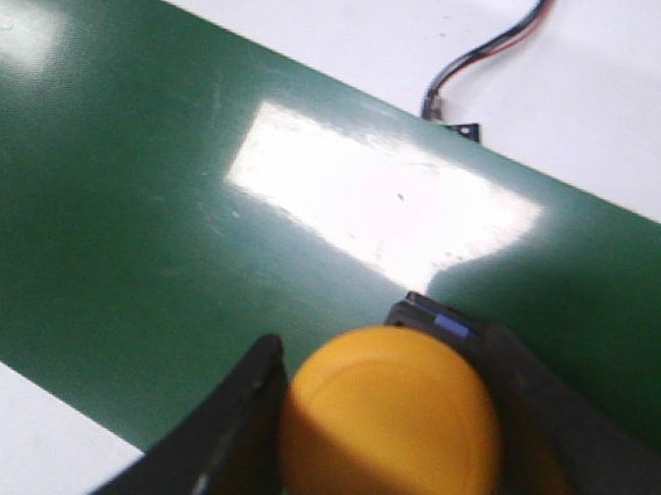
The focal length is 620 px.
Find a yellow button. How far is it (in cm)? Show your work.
Position in the image: (389, 433)
Edge pixels: (281, 426), (497, 426)
Apparent size = 497 - 281 = 216 px
Physical size ≈ 3.3 cm
Distance from the camera = focal length · physical size / apparent size = 620 · 3.3 / 216 = 9.5 cm
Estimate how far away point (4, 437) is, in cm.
29.9
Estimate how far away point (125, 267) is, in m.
0.221
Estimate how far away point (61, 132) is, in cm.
23.2
